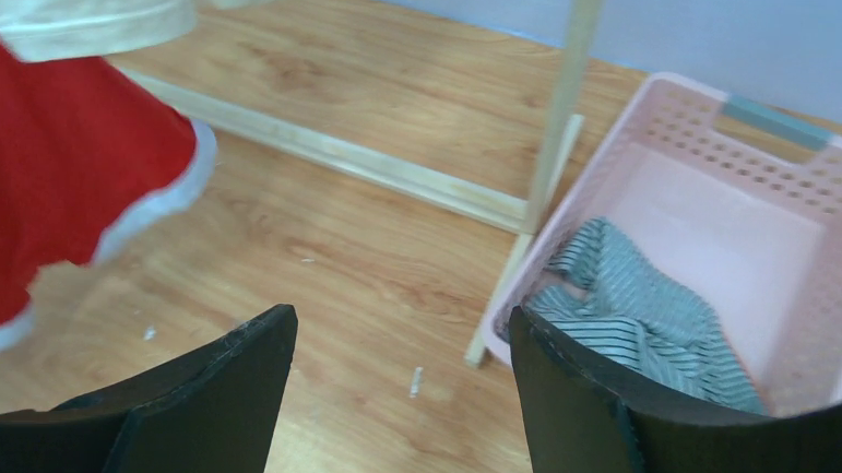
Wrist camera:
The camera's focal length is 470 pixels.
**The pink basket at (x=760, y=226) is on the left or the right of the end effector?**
right

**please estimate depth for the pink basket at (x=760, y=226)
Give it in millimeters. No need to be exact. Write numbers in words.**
four hundred twenty-four millimetres

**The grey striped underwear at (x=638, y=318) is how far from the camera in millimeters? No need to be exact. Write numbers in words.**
three hundred forty-eight millimetres

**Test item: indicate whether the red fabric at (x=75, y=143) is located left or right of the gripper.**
left

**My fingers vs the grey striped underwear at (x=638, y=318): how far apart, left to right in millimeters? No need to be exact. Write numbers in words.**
one hundred sixty-eight millimetres to the right

